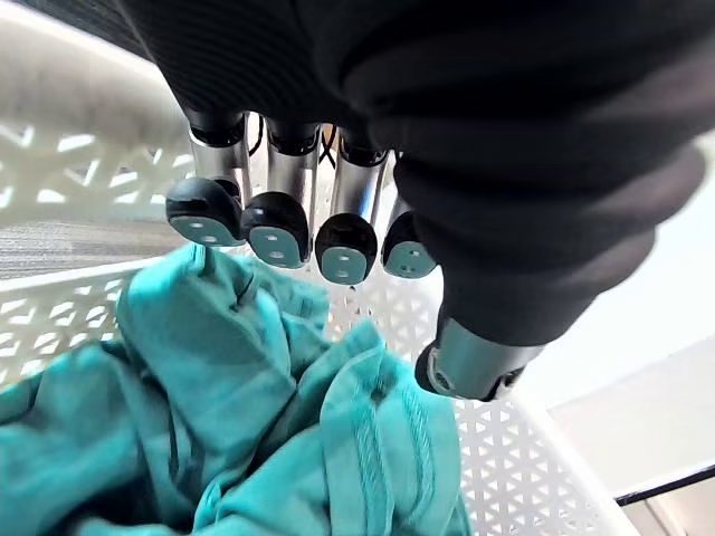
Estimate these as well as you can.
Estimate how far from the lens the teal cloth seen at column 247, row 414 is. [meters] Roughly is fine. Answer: 0.15 meters
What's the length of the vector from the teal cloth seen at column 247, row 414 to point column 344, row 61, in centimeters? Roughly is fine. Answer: 15 centimeters
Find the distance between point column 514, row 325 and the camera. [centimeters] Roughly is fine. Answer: 7 centimeters
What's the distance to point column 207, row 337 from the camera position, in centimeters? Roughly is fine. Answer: 16 centimeters
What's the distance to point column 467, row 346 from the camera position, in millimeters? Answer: 78 millimeters
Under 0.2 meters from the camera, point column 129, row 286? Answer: yep
